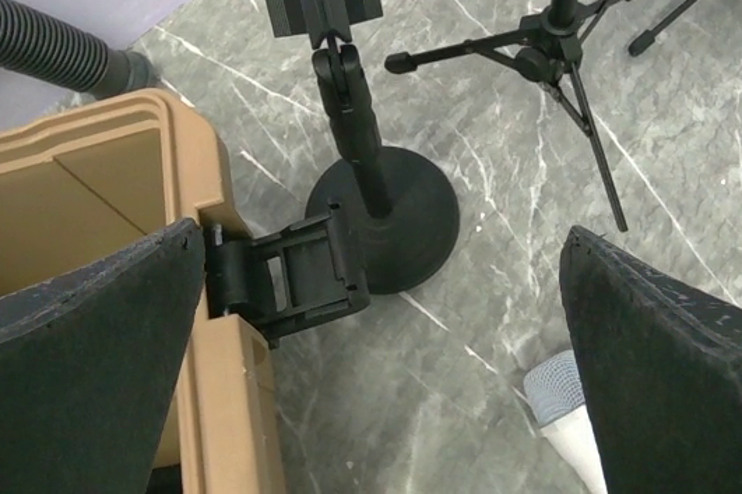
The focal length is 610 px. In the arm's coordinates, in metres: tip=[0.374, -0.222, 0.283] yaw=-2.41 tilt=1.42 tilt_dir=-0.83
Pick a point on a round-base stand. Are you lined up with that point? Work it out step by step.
Round-base stand: pixel (410, 240)
Spot straight below the gripper: (434, 405)
Gap right in the picture ≈ -0.015 m
Gap up in the picture ≈ 0.103 m
Picture right, in the arm's axes = (cos(yaw), sin(yaw)) = (cos(-2.41), sin(-2.41)) = (-0.744, -0.668)
Picture up, in the arm's axes = (-sin(yaw), cos(yaw)) = (0.668, -0.744)
Move = gap right · picture right + gap up · picture up = -0.015 · (-0.744, -0.668) + 0.103 · (0.668, -0.744) = (0.080, -0.067) m
New position = tip + move = (0.374, -0.222) + (0.080, -0.067) = (0.454, -0.289) m
Length of the move = √(0.080² + (-0.067)²) = 0.104 m
Lined up (within 0.02 m)? 0.104 ≥ 0.02, so no
